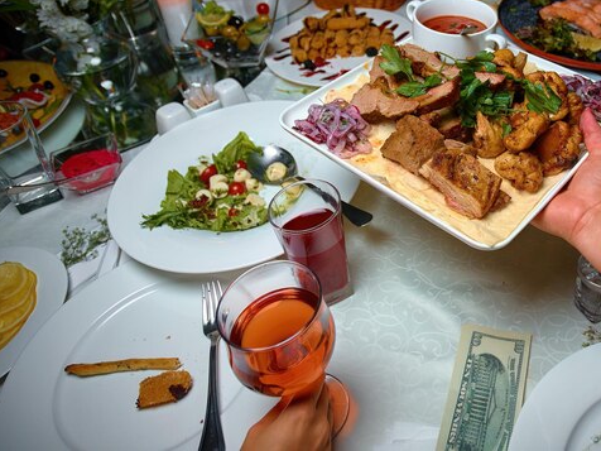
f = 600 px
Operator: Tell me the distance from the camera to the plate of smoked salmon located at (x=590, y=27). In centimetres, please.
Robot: 91.0 cm
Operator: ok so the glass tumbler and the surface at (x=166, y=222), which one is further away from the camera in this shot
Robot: the surface at (x=166, y=222)
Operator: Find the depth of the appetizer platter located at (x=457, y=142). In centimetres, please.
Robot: 59.6 cm
